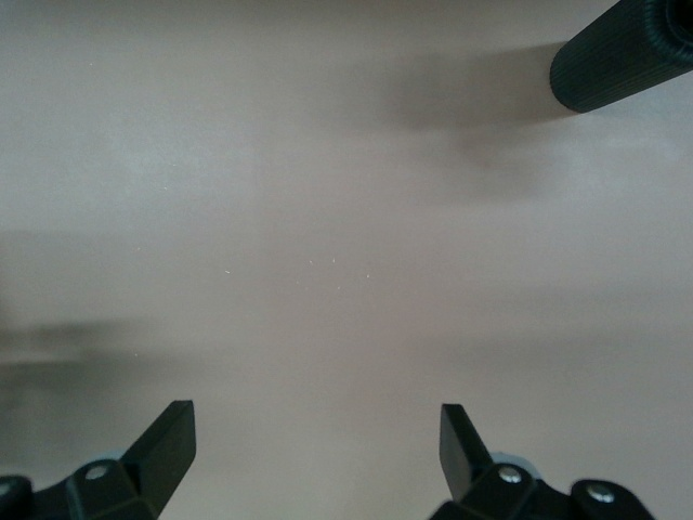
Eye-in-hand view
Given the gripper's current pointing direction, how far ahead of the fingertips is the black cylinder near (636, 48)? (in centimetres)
About 25.5 cm.

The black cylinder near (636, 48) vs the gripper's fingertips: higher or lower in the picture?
The black cylinder near (636, 48) is higher in the picture.

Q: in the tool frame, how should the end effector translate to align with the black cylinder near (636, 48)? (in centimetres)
28.5 cm right and 23.4 cm up, roughly.

